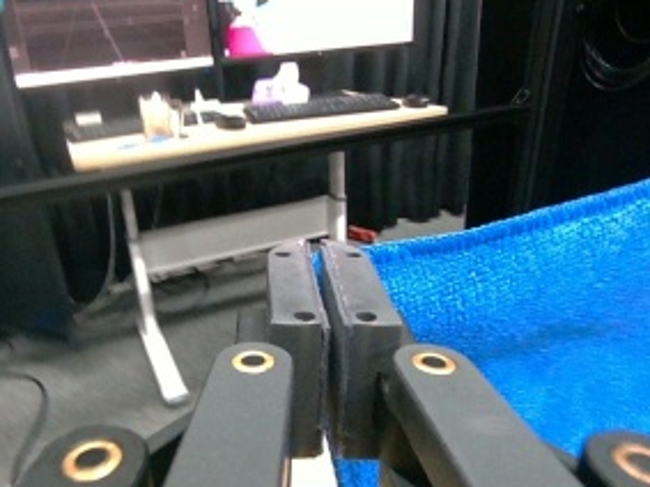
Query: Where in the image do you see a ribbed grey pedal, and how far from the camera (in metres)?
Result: no ribbed grey pedal visible
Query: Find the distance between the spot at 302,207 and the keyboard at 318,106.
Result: approximately 0.47 m
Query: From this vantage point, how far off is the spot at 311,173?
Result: approximately 2.17 m
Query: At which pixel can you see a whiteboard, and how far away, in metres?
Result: whiteboard not visible
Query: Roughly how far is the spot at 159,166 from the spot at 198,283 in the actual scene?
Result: approximately 1.12 m
